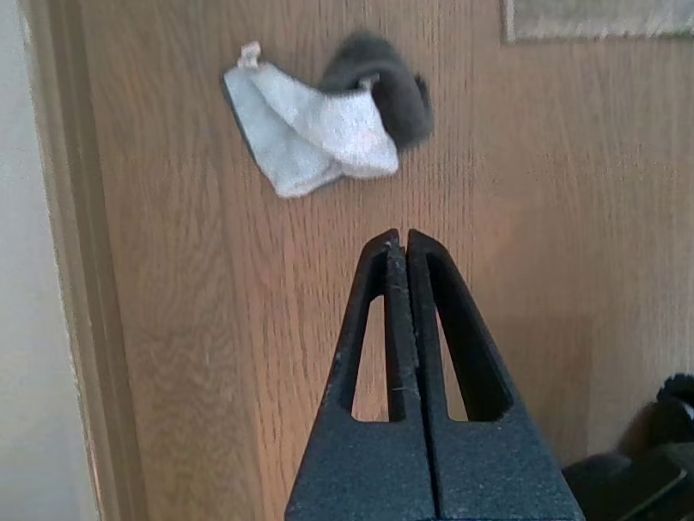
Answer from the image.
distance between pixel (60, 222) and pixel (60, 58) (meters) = 0.15
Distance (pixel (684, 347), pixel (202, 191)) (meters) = 0.53
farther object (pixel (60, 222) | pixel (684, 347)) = pixel (684, 347)
